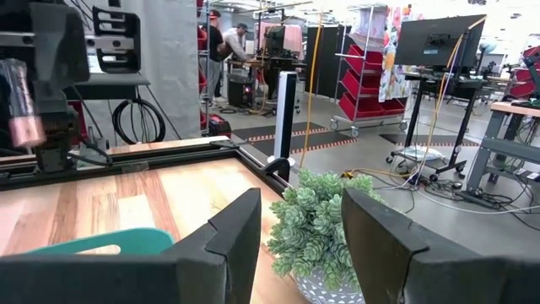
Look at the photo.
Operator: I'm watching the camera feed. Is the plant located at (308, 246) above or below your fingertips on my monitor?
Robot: below
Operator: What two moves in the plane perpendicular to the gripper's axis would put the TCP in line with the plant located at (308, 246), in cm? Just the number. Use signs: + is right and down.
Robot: (2.1, 11.6)
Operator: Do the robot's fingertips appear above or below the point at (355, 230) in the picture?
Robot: above
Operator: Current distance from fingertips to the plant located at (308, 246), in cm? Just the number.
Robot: 16.3
